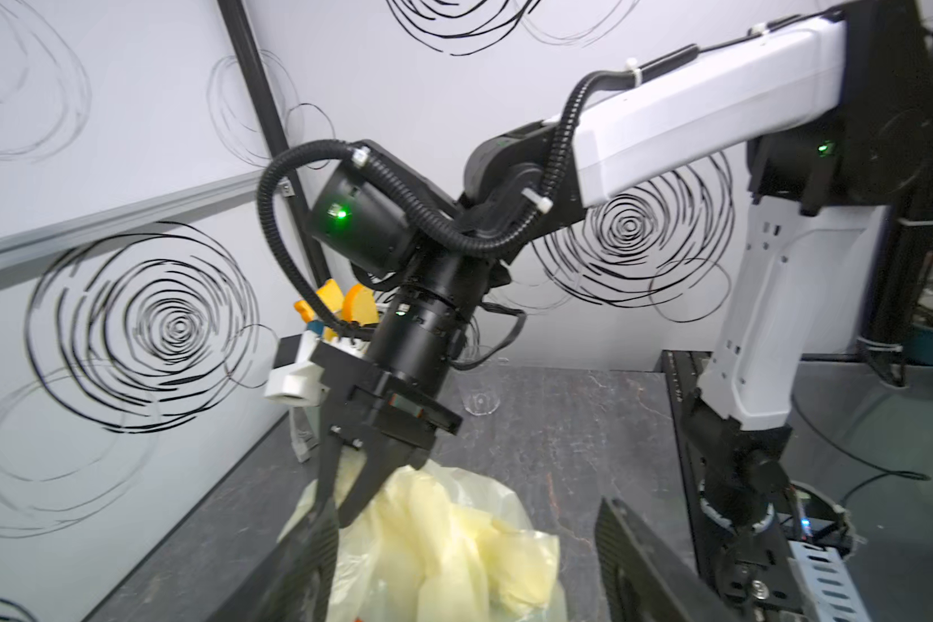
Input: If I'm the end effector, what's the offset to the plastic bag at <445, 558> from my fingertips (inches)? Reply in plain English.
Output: About 0.4 inches to the left, 3.6 inches down and 1.8 inches forward.
